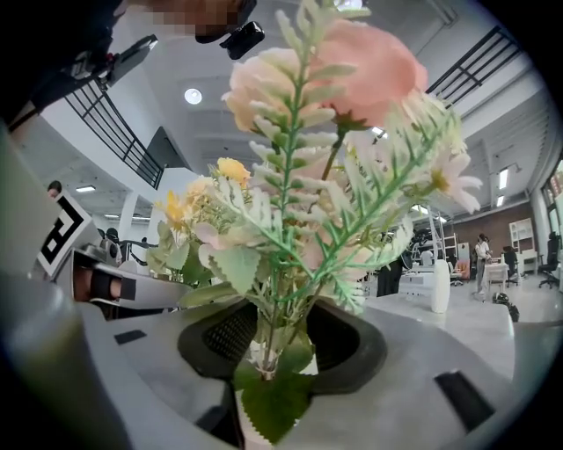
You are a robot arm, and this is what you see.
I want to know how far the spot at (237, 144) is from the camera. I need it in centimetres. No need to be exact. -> 470 centimetres, roughly.
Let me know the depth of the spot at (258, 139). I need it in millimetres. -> 4590 millimetres from the camera.
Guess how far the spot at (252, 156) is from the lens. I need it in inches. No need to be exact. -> 208 inches.
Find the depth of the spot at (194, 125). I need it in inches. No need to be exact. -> Around 142 inches.
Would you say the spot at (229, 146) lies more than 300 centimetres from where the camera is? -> Yep.
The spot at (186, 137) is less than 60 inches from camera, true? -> Nope.
